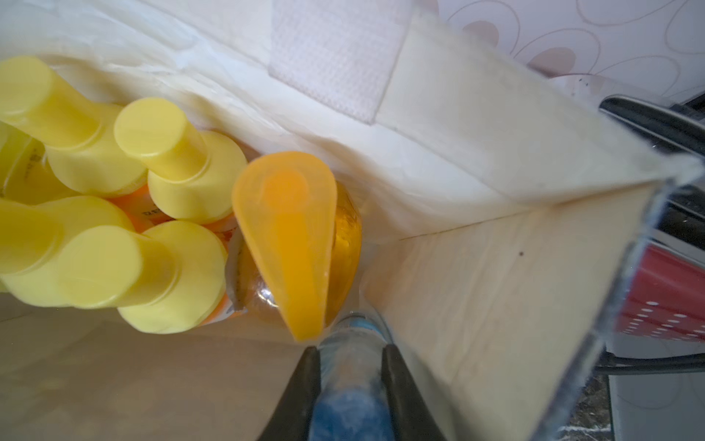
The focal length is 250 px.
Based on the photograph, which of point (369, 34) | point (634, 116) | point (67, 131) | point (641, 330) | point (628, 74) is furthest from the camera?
point (628, 74)

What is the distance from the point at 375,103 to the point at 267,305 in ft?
0.389

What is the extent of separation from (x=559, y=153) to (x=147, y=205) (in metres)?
0.195

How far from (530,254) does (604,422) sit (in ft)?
1.476

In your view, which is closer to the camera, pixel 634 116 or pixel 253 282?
pixel 253 282

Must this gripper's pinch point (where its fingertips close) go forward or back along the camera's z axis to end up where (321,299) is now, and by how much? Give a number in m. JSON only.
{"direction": "back", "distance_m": 0.027}

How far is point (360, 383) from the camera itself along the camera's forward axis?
0.072m

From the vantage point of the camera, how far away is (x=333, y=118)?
3.24 inches

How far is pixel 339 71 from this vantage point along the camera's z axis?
0.071m

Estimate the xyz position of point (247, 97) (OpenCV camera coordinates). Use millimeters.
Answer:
(-43, -47, 101)

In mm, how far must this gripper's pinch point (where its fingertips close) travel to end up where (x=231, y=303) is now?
85

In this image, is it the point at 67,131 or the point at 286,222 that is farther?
the point at 67,131

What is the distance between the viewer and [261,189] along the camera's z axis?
7.1 cm

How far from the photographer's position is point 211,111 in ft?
0.416

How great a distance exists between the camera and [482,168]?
0.067 m

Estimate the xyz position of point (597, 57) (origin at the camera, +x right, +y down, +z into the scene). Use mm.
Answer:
(325, -199, 324)

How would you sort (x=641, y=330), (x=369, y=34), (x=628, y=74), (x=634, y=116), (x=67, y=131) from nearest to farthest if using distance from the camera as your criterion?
(x=369, y=34) < (x=67, y=131) < (x=634, y=116) < (x=641, y=330) < (x=628, y=74)

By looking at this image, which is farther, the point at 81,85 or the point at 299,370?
the point at 81,85

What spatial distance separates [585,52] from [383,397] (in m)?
0.466

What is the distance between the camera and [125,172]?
5.39 inches

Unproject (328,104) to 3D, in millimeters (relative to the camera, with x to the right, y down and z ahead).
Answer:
(-7, -34, 79)

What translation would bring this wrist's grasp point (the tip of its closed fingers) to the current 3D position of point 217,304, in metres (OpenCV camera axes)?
(-0.073, -0.008, 0.038)

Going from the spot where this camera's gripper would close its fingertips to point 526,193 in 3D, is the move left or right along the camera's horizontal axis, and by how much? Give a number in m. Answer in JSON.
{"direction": "right", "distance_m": 0.046}

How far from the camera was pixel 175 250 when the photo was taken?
0.382 ft

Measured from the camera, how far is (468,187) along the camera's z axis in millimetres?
76

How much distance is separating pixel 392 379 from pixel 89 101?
0.179 m
